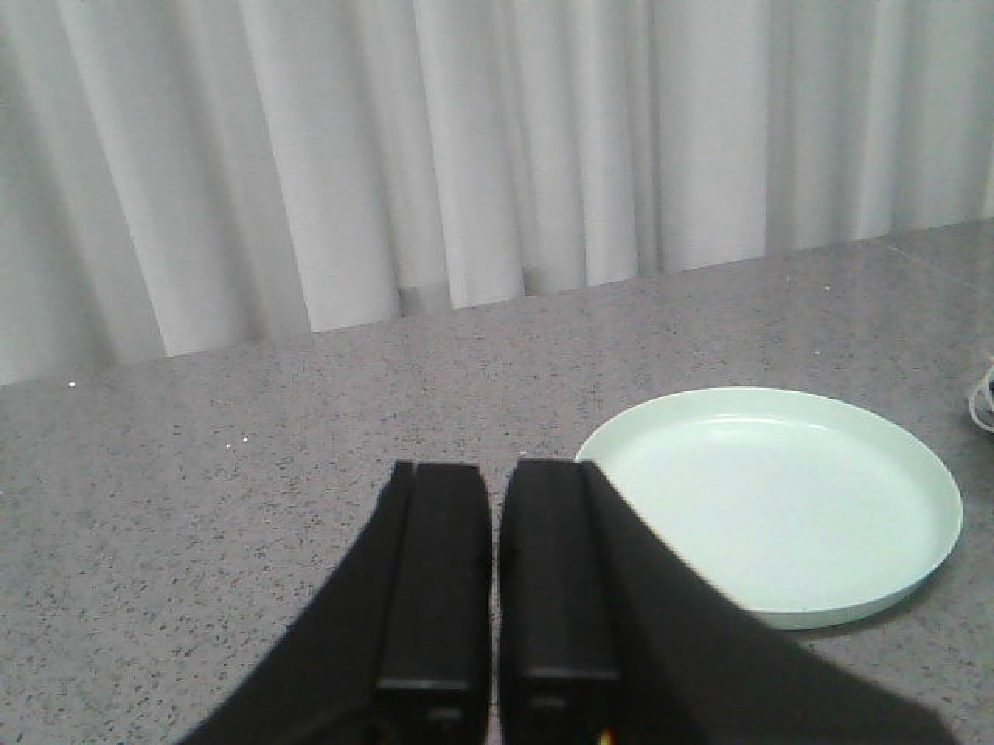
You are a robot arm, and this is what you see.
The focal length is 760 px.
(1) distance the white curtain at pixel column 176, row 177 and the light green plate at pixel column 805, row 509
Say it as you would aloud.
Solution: fifty-six centimetres
